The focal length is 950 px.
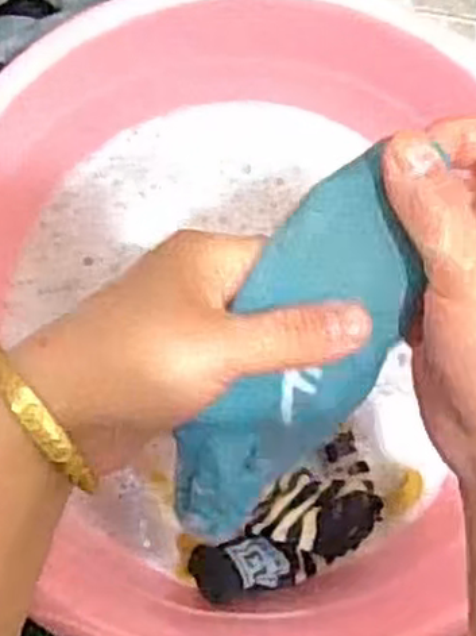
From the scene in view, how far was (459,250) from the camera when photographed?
301 millimetres

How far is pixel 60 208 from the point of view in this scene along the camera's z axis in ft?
1.792

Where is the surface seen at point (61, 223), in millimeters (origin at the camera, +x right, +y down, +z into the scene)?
(-102, -55, 545)

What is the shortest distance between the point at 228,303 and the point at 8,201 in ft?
0.716

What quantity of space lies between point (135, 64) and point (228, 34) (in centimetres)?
5.5

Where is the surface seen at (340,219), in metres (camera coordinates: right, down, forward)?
(0.036, -0.034, 0.332)

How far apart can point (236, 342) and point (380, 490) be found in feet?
0.839

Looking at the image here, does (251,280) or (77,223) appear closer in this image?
(251,280)

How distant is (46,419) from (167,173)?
28.5 centimetres

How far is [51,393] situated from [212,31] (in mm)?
302

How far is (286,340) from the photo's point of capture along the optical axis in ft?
1.020

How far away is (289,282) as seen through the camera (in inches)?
13.08

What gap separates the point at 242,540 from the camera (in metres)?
0.496

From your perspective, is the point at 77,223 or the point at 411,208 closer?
the point at 411,208

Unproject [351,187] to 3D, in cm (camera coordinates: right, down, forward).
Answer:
(3.9, -4.6, 33.0)

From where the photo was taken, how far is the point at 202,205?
551mm

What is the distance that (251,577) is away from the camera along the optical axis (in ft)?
1.594

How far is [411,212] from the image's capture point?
0.309 meters

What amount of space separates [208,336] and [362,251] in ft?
0.226

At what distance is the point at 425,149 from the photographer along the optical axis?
311 mm
